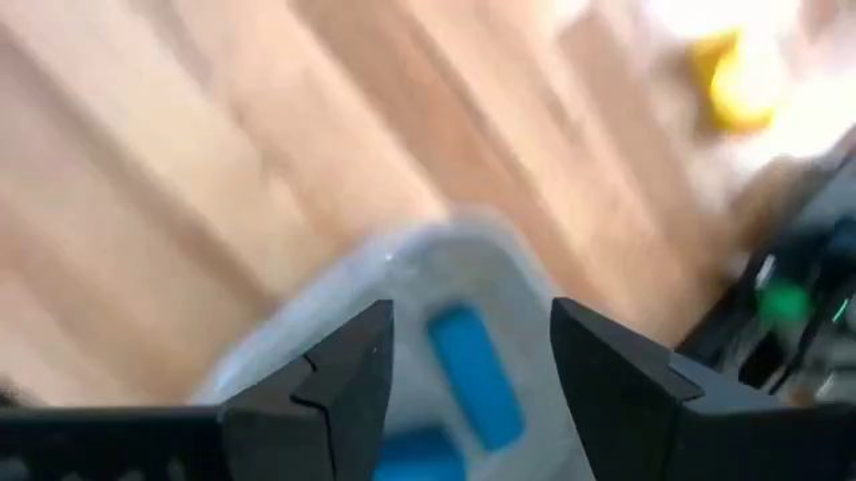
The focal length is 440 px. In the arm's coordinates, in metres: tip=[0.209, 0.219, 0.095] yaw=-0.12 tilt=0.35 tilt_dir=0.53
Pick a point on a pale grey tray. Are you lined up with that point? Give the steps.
Pale grey tray: at (400, 289)
Where the gripper would land: (396, 247)
Gap right in the picture ~ 0.001 m
Gap up in the picture ~ -0.020 m
Picture right, in the arm's axes = (cos(yaw), sin(yaw)) = (cos(-0.12), sin(-0.12)) = (0.993, -0.120)
Picture up, in the arm's axes = (-sin(yaw), cos(yaw)) = (0.120, 0.993)
Move = gap right * picture right + gap up * picture up = 0.001 * (0.993, -0.120) + (-0.020) * (0.120, 0.993) = (-0.001, -0.020) m
Goal = tip + move = (0.209, 0.219) + (-0.001, -0.020) = (0.208, 0.199) m
Distance to move = sqrt((-0.001)**2 + (-0.020)**2) = 0.02002 m
Lined up (within 0.02 m)? 0.02002 >= 0.02, so no
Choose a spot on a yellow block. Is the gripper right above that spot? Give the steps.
Yellow block: at (734, 74)
Where the gripper would land: (396, 247)
Gap right in the picture ~ 0.201 m
Gap up in the picture ~ 0.095 m
Picture right, in the arm's axes = (cos(yaw), sin(yaw)) = (cos(-0.12), sin(-0.12)) = (0.993, -0.120)
Picture up, in the arm's axes = (-sin(yaw), cos(yaw)) = (0.120, 0.993)
Move = gap right * picture right + gap up * picture up = 0.201 * (0.993, -0.120) + 0.095 * (0.120, 0.993) = (0.211, 0.070) m
Goal = tip + move = (0.209, 0.219) + (0.211, 0.070) = (0.420, 0.289) m
Distance to move = sqrt(0.211**2 + 0.070**2) = 0.222 m
Lined up (within 0.02 m)? 0.222 >= 0.02, so no
